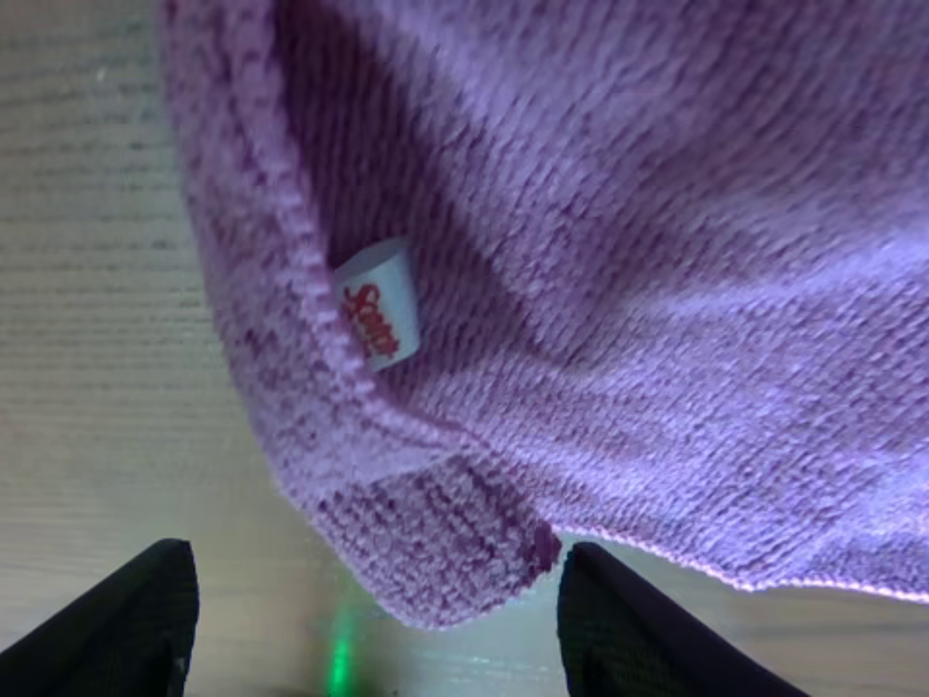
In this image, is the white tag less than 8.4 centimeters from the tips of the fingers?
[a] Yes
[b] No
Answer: a
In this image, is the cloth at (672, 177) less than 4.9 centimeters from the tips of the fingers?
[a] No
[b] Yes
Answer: a
